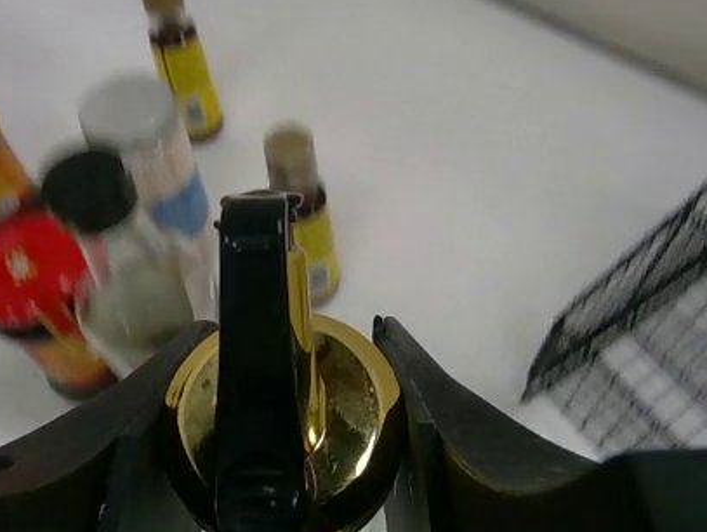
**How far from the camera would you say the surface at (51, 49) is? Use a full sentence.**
Looking through the camera, the surface at (51, 49) is about 65.0 cm away.

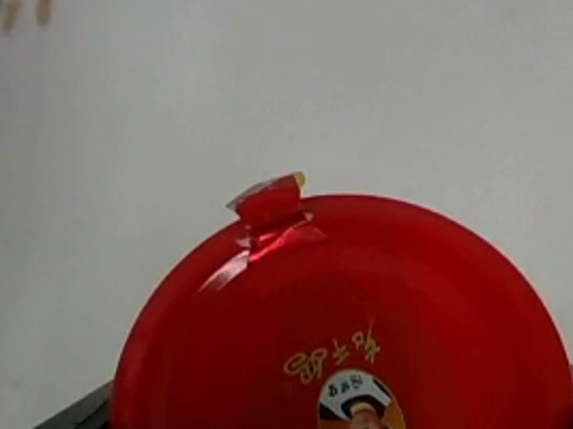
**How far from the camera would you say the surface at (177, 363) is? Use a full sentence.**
Looking through the camera, the surface at (177, 363) is about 12.0 cm away.

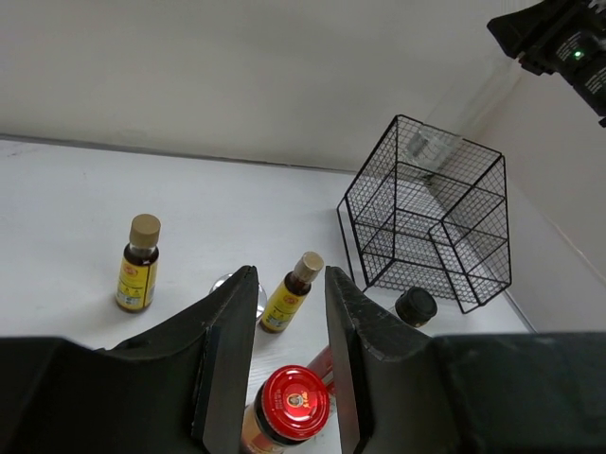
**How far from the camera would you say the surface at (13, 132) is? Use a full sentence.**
Looking through the camera, the surface at (13, 132) is about 57.9 cm away.

